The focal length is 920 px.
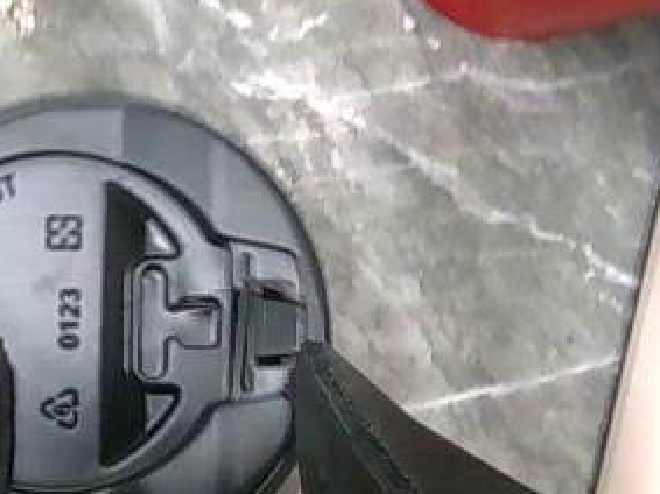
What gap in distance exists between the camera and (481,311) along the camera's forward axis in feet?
1.047

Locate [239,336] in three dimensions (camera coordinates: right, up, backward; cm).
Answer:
(-1.5, -1.5, -15.2)

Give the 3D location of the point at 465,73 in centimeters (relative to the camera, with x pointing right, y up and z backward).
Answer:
(4.3, 5.7, -30.9)

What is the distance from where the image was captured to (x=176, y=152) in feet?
0.494

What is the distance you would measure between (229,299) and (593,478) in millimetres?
230

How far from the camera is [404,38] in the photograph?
0.986 feet

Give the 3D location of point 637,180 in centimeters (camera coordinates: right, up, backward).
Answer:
(10.4, 2.3, -33.6)

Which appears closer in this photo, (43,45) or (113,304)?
(113,304)

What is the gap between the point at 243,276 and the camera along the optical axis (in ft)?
0.501

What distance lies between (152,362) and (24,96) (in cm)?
14.2

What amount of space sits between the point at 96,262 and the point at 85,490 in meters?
0.038

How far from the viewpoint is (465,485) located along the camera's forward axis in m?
0.090

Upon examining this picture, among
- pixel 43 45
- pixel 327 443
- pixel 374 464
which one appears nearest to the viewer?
pixel 374 464

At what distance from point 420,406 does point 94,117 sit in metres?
0.196

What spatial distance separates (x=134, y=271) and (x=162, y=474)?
0.111ft

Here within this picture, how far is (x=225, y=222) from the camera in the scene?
0.152 meters

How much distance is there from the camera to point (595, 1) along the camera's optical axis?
0.836 ft

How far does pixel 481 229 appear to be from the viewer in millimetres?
316

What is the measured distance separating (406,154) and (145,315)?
0.171 m

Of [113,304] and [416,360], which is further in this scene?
[416,360]

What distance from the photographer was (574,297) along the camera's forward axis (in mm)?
331

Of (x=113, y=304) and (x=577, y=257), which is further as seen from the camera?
(x=577, y=257)

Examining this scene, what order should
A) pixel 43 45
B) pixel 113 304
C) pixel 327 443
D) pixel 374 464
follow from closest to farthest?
pixel 374 464 < pixel 327 443 < pixel 113 304 < pixel 43 45
